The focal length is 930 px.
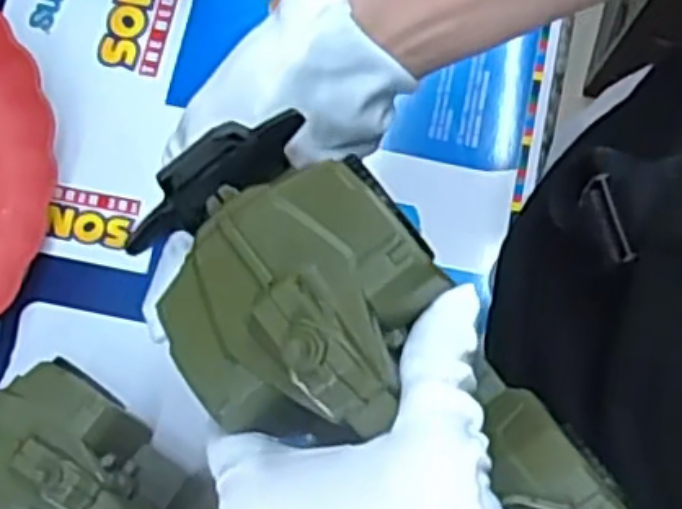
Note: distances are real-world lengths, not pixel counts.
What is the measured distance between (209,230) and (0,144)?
0.284 metres

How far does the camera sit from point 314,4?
0.314m

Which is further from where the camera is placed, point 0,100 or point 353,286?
point 0,100

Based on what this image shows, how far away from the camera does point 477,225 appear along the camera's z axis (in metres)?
0.682

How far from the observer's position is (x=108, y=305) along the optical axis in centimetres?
51.5

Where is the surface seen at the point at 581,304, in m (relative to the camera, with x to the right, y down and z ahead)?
(0.083, 0.017, 0.319)

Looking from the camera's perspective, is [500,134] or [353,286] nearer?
[353,286]

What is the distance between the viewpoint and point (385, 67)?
328 mm

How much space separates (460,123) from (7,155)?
0.257m

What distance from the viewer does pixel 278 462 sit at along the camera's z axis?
259 mm

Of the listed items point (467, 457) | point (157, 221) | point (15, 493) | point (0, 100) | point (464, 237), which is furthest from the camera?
point (464, 237)

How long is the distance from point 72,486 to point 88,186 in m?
0.179

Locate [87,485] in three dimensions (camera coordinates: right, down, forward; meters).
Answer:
(-0.115, 0.105, 0.420)

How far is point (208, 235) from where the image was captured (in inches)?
11.16

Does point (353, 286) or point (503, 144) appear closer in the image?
point (353, 286)

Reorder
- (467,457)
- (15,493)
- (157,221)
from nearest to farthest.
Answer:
(467,457) → (157,221) → (15,493)

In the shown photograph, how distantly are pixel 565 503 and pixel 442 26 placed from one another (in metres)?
0.170

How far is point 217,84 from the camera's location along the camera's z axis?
1.083 feet

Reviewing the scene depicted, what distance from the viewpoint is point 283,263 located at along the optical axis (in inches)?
10.70

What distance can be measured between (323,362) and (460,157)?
0.304m

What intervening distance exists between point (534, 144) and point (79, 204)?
0.858 ft

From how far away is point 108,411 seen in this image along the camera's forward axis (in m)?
0.439

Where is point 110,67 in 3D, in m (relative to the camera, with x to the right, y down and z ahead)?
(-0.132, -0.107, 0.534)
